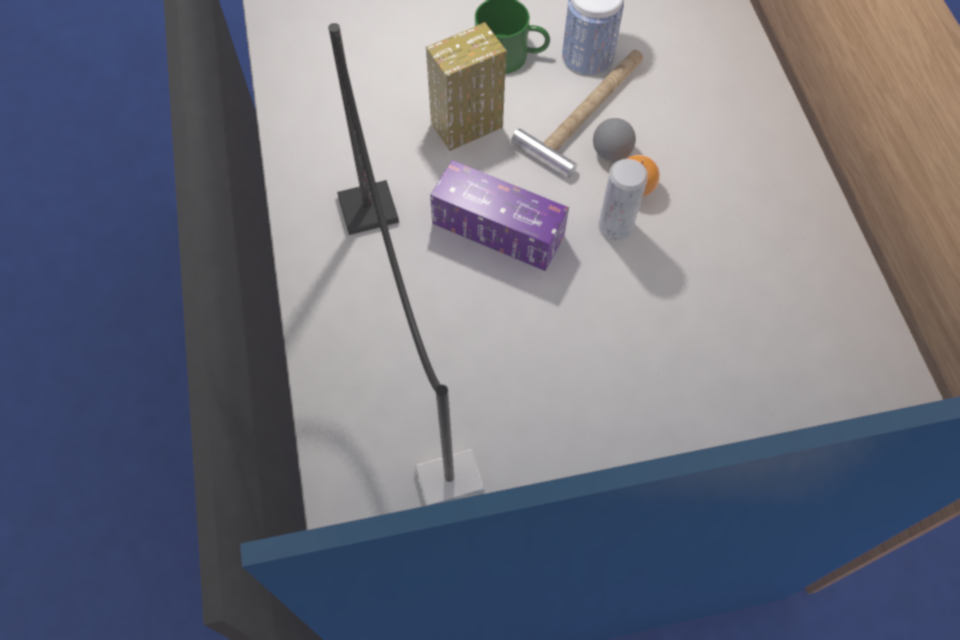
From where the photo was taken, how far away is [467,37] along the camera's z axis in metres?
1.286

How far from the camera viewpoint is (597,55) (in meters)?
1.433

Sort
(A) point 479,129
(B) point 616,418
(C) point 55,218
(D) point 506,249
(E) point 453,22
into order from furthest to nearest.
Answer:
(C) point 55,218 > (E) point 453,22 > (A) point 479,129 > (D) point 506,249 > (B) point 616,418

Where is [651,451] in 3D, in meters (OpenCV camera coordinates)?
(0.228, 0.175, 1.177)

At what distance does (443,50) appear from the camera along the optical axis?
127.4 cm

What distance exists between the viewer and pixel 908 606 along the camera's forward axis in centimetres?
193.4

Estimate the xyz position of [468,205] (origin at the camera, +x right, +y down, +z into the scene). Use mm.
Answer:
(-16, -164, 1265)

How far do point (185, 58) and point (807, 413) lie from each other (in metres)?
1.039

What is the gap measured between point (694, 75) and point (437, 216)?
1.707ft

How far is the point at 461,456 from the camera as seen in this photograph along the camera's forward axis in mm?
1157

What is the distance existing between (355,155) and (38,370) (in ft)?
4.511

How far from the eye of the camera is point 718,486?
0.868 m

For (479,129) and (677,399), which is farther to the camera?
(479,129)

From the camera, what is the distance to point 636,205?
125.5 centimetres

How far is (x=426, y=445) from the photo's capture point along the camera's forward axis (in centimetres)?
117.9

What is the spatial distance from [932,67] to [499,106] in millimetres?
612

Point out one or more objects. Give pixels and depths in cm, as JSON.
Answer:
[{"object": "hammer", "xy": [575, 120], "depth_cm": 140.3}, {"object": "ball", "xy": [614, 139], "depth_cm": 134.2}]
